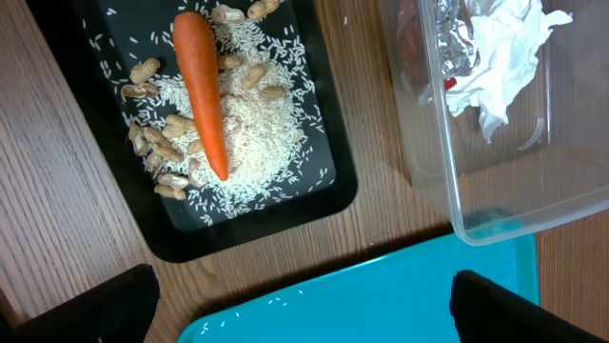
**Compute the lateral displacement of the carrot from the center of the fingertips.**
3.3 in to the left

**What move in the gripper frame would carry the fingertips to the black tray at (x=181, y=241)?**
4.6 in to the left, then 4.5 in down, then 6.4 in forward

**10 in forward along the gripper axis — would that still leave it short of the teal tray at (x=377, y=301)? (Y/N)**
N

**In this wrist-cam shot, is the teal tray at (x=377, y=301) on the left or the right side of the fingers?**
right

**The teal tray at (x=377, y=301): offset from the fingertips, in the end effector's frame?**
3.3 in to the right, then 8.5 in down, then 7.2 in forward

